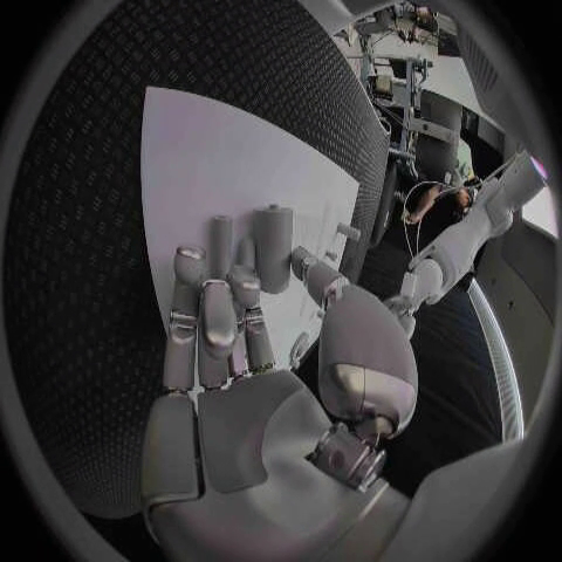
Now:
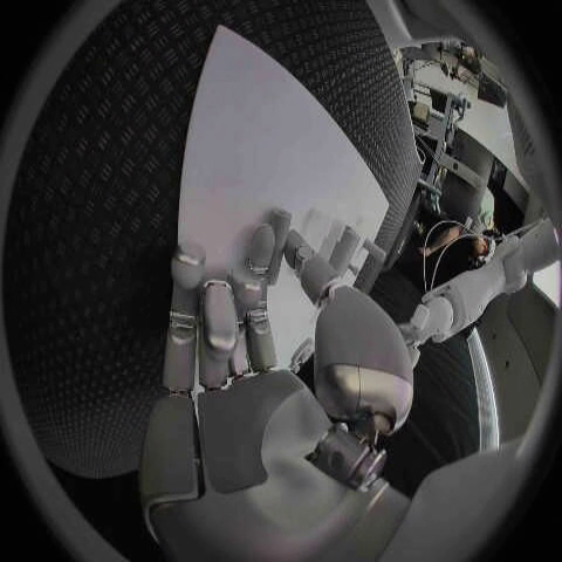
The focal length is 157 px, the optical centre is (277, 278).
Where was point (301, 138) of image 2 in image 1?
[250, 157]
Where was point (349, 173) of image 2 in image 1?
[307, 170]
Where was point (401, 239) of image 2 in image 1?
[384, 212]
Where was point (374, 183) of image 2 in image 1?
[337, 170]
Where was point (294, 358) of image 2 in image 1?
[292, 354]
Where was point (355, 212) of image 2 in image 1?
[322, 203]
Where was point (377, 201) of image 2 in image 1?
[347, 187]
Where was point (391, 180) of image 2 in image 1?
[357, 161]
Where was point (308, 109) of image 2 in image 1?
[251, 128]
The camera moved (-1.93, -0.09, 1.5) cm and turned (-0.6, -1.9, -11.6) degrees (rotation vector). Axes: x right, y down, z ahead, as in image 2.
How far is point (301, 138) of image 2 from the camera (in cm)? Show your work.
Same point in image 1: (250, 157)
Lens distortion: too large to triangulate
Depth by eye ≈ 9.6 cm
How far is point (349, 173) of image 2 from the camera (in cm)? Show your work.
Same point in image 1: (307, 170)
Lens distortion: too large to triangulate
Depth by eye ≈ 14.8 cm
